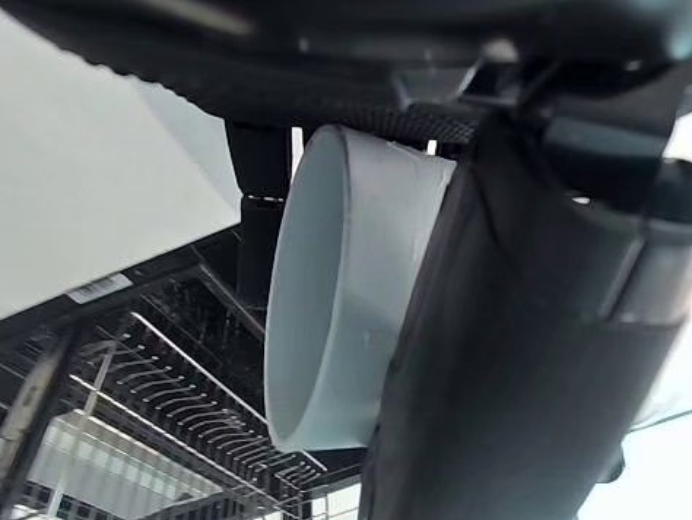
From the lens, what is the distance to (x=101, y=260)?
0.415 metres

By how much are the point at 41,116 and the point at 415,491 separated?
35.4 centimetres

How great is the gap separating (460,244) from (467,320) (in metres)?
0.011

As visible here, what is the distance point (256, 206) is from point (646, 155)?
0.134m

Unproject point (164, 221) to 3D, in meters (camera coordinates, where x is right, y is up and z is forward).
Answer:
(-0.148, 0.032, 0.390)

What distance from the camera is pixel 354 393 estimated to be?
0.099 metres

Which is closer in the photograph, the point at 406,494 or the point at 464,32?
the point at 464,32

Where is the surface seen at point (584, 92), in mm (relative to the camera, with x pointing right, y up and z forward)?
(28, 20, 48)

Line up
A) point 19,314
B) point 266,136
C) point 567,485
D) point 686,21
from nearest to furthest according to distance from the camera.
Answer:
point 686,21 < point 567,485 < point 266,136 < point 19,314

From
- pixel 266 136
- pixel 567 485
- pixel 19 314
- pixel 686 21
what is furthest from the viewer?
pixel 19 314

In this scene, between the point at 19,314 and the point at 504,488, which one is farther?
the point at 19,314

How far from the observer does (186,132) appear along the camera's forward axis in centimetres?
33.5

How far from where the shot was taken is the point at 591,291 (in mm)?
50

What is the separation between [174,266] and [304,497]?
59.1cm

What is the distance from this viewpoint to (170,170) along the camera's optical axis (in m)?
0.356

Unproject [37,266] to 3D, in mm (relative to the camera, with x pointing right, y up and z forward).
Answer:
(-258, -5, 415)

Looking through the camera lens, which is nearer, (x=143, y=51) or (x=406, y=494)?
(x=143, y=51)

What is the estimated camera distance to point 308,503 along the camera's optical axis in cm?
82.5

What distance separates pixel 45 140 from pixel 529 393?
1.229ft

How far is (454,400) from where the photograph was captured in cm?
6.5

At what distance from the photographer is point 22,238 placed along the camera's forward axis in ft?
1.291

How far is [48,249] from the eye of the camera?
0.403 meters

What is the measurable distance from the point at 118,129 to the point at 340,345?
0.304 meters
